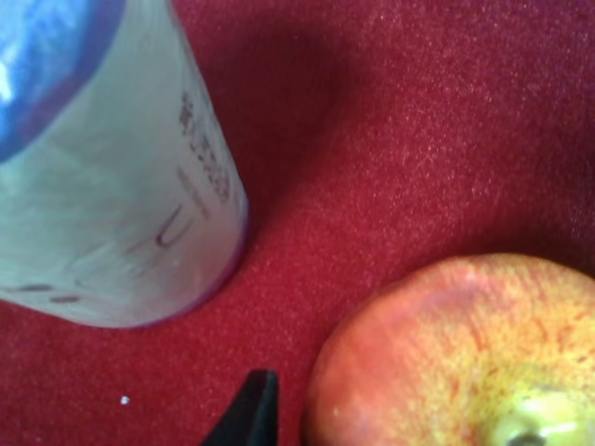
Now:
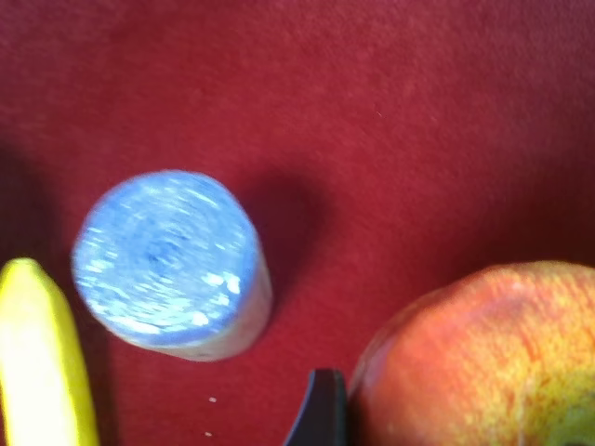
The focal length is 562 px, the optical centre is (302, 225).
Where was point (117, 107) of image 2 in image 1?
out of view
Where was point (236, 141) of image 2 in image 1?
out of view
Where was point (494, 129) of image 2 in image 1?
out of view
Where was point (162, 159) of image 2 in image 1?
out of view
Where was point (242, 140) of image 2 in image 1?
out of view
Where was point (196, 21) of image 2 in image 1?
out of view
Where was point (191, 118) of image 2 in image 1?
out of view
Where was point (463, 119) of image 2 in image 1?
out of view
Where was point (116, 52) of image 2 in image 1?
out of view
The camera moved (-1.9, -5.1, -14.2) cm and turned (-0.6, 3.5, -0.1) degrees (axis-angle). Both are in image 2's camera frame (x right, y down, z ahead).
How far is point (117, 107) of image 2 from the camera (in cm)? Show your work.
Same point in image 1: out of view, so can't triangulate
Depth ≈ 33.6 cm
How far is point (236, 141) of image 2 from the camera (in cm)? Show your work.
Same point in image 1: out of view, so can't triangulate
Depth ≈ 32.8 cm
